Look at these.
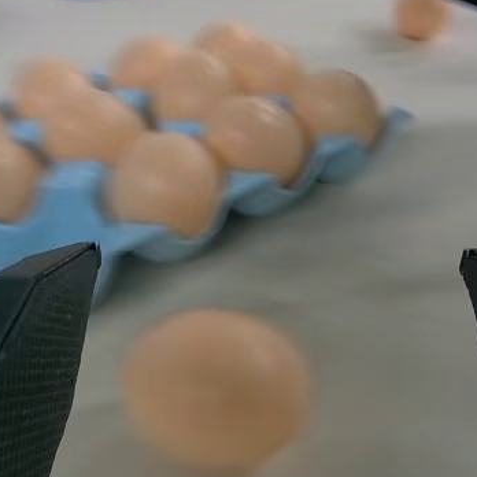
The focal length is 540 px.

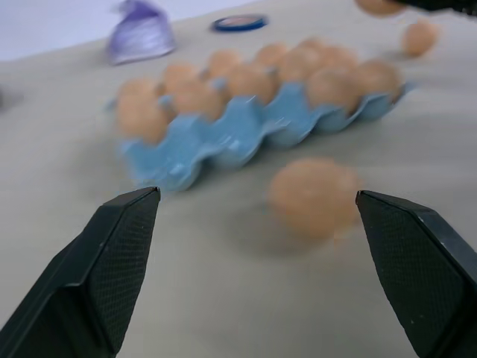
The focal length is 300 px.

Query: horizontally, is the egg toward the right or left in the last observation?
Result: right
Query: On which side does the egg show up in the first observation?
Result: left
